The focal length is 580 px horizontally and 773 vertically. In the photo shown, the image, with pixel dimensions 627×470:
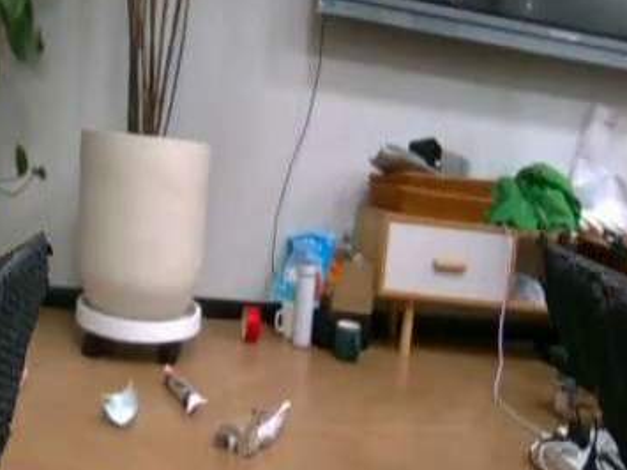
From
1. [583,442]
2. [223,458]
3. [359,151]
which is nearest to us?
[223,458]

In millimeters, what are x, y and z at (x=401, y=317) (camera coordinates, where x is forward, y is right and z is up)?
(2230, 328, -234)

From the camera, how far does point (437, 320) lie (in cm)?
256.5

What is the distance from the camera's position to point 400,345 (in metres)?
2.187

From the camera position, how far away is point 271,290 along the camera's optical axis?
219.8cm

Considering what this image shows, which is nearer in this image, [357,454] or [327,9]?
[357,454]

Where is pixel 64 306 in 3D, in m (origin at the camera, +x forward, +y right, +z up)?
(1.976, -0.908, -0.195)

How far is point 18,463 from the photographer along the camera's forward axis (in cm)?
102.5

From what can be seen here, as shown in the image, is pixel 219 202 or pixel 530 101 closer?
pixel 219 202

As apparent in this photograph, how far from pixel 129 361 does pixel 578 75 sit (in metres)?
1.990

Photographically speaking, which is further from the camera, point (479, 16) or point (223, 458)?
point (479, 16)

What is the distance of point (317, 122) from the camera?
2205 mm

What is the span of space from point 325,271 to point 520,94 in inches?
39.43

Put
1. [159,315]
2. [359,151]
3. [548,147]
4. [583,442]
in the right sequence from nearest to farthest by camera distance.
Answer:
[583,442] → [159,315] → [359,151] → [548,147]

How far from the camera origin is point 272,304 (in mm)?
2201

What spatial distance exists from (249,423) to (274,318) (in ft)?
3.143

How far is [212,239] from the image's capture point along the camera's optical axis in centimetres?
212.5

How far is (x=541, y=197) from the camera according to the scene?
2207mm

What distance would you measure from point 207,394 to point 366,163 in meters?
1.063

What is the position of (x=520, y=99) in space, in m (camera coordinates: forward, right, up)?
(2.436, 0.822, 0.408)

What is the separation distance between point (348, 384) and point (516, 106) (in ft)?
4.072

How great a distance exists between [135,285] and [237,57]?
836 mm

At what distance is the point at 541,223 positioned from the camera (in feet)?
7.065
